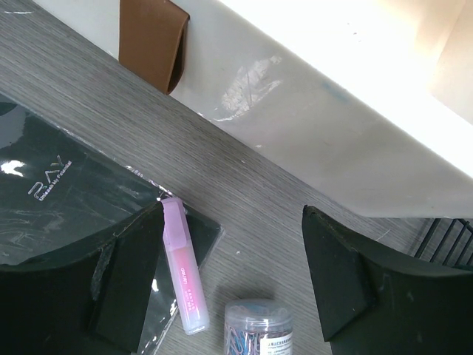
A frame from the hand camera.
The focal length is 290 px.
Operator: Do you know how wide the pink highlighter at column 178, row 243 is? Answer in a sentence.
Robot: The true width of the pink highlighter at column 178, row 243 is 2.3 centimeters.
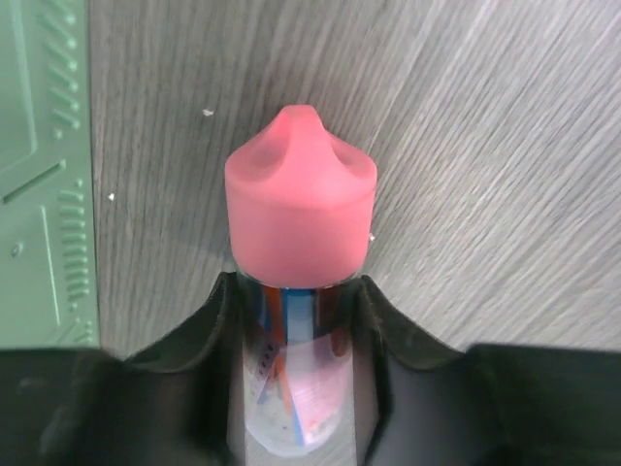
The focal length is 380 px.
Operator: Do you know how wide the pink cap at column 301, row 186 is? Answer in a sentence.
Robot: The true width of the pink cap at column 301, row 186 is 4.1 centimeters.
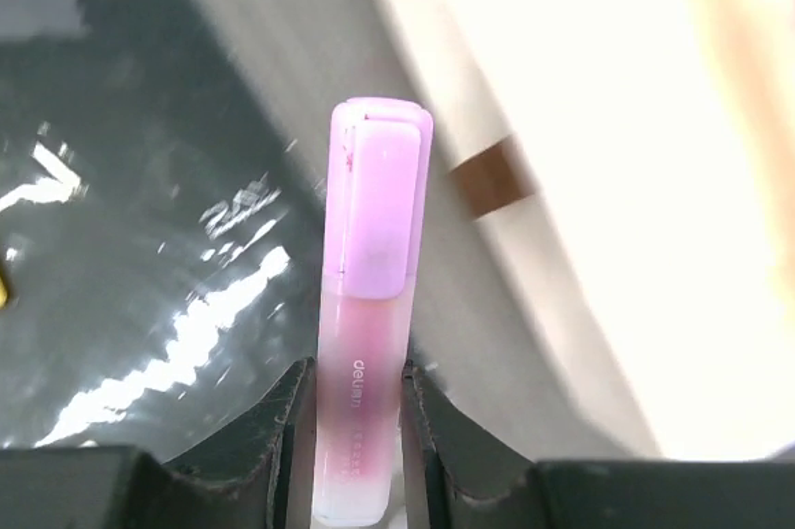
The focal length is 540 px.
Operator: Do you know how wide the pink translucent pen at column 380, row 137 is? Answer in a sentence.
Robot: The true width of the pink translucent pen at column 380, row 137 is 2.2 centimeters.
